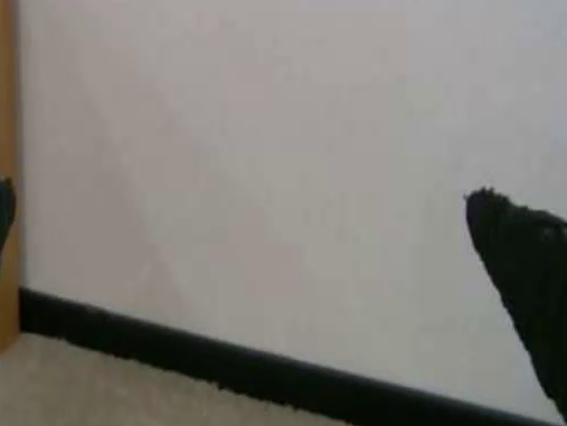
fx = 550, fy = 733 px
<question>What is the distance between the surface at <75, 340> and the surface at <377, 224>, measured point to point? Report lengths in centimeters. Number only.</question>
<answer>43.7</answer>
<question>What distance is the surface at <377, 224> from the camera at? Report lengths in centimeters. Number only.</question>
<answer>65.2</answer>
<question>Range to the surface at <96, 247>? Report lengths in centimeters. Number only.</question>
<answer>73.2</answer>
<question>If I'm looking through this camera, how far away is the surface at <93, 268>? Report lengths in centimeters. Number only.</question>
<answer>73.9</answer>
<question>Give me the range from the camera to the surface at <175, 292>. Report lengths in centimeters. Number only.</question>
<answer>72.1</answer>
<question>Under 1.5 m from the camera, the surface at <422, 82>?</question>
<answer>Yes</answer>
